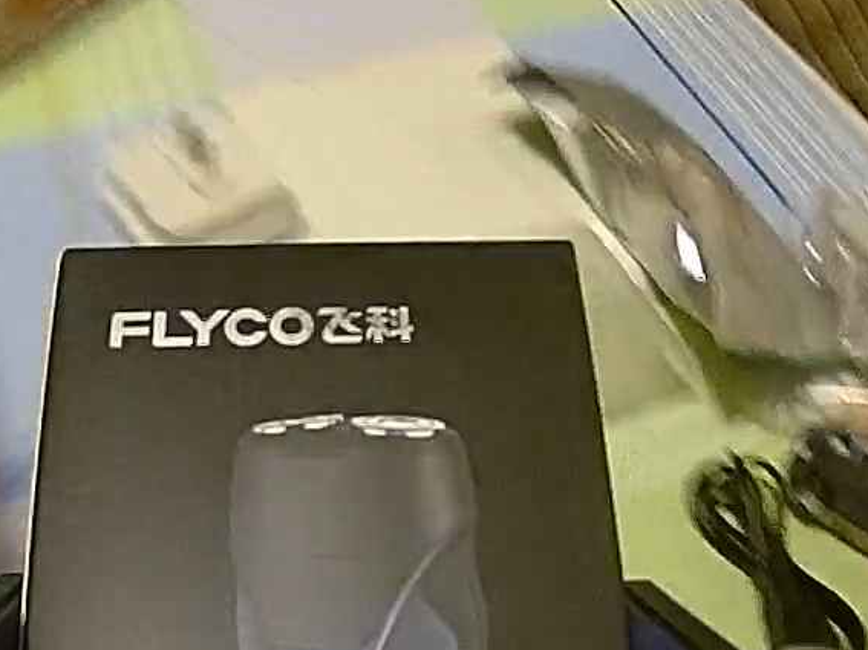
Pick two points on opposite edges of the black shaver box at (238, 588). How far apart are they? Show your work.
True span ≈ 7.5 cm
Edge pixels: (25, 588), (620, 588)
Span in pixels = 620 - 25 = 595 px
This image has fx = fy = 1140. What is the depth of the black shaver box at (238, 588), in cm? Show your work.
Depth = focal length × true span / span in pixels = 1140 × 7.5 / 595 = 14.4 cm
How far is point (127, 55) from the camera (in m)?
0.54
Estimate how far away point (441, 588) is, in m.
0.14
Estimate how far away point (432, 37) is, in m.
0.55
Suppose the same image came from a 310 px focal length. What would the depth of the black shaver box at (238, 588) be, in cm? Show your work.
Depth = focal length × true span / span in pixels = 310 × 7.5 / 595 = 3.9 cm
